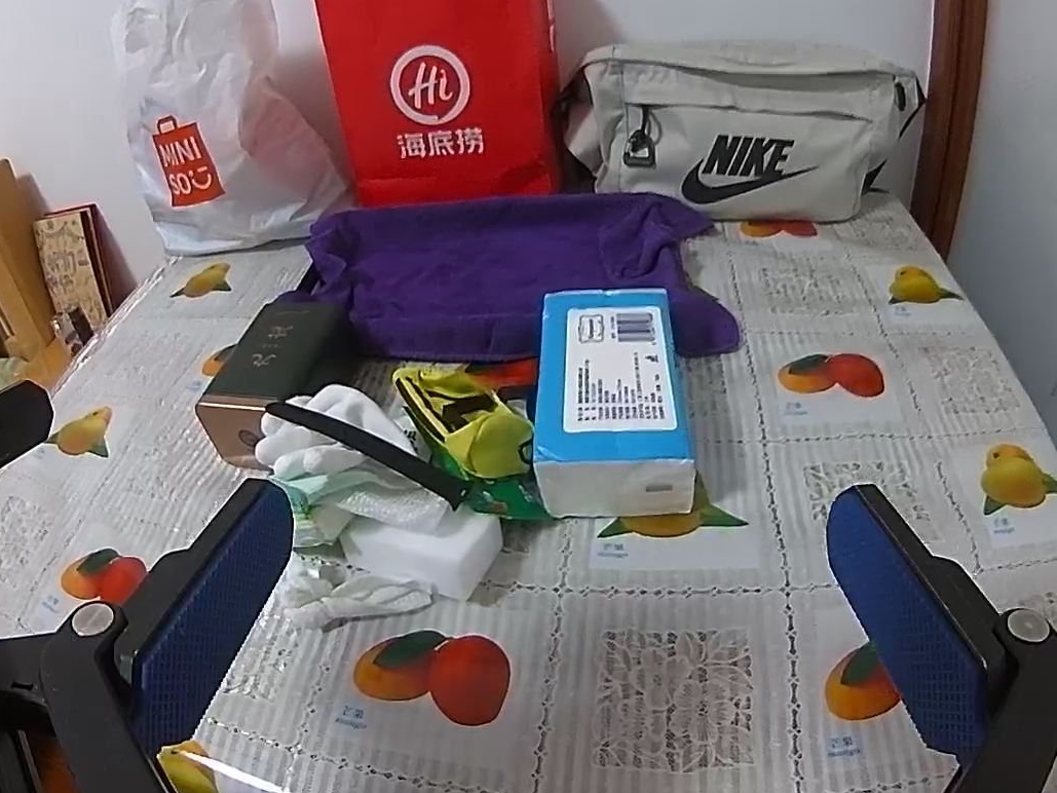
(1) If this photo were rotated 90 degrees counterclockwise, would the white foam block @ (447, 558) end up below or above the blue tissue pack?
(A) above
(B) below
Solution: B
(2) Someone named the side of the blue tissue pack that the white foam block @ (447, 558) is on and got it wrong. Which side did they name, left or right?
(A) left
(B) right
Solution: B
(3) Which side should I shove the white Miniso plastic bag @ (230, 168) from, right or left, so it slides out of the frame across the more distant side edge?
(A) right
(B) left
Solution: B
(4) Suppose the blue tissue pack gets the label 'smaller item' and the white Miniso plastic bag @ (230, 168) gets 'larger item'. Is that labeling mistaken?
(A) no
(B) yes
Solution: A
